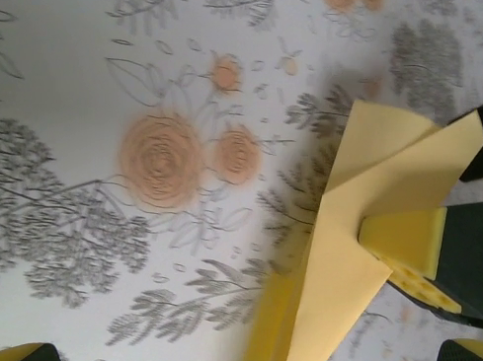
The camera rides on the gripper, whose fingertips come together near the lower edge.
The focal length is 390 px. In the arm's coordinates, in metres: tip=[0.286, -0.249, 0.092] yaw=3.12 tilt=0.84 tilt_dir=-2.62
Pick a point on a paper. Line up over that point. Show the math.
Paper: pixel (336, 267)
Spot straight below the gripper: (109, 299)
Error right in the image: about 0.099 m
Error up in the image: about 0.003 m
Image right, in the arm's axes = (cos(yaw), sin(yaw)) = (cos(3.12), sin(3.12)) = (-1.000, 0.022)
Image up, in the arm's axes = (-sin(yaw), cos(yaw)) = (-0.022, -1.000)
Move = error right * image right + error up * image up = 0.099 * (-1.000, 0.022) + 0.003 * (-0.022, -1.000) = (-0.099, -0.001) m
New position = tip + move = (0.286, -0.249) + (-0.099, -0.001) = (0.187, -0.250) m
Distance to move = sqrt((-0.099)^2 + (-0.001)^2) = 0.099 m
Already lined up (within 0.02 m)? 0.099 >= 0.02, so no
